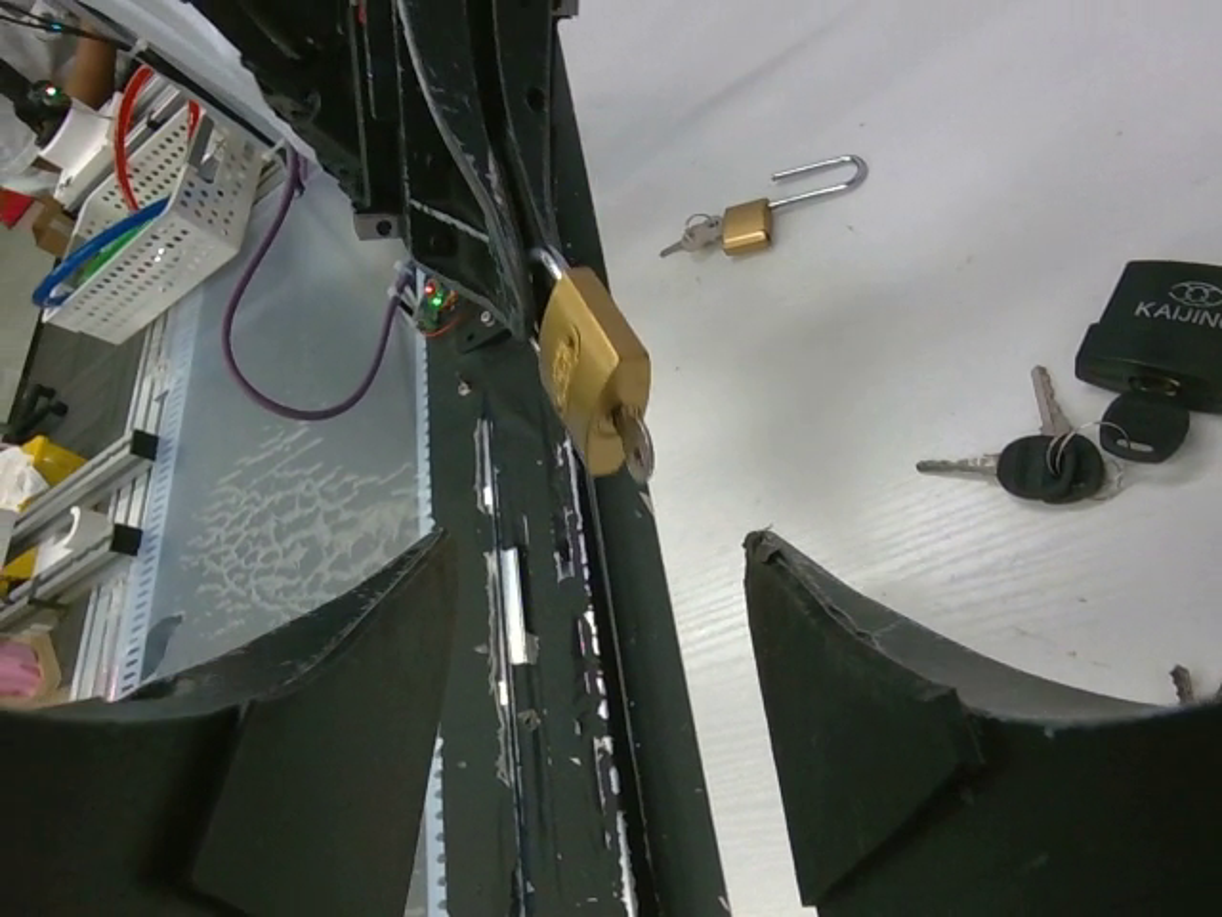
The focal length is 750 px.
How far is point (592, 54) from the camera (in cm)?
58.8
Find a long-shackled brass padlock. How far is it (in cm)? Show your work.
Location: (592, 354)
Edges: (589, 269), (602, 475)
Size in pixels = √((602 − 589)² + (475 − 269)²) = 206 px
Real size ≈ 5.9 cm
Distance from the camera = focal length × real size / size in pixels = 750 × 5.9 / 206 = 21.5 cm
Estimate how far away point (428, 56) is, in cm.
23.0
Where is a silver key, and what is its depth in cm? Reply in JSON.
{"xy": [701, 230], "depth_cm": 44.6}
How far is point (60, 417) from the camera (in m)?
3.355
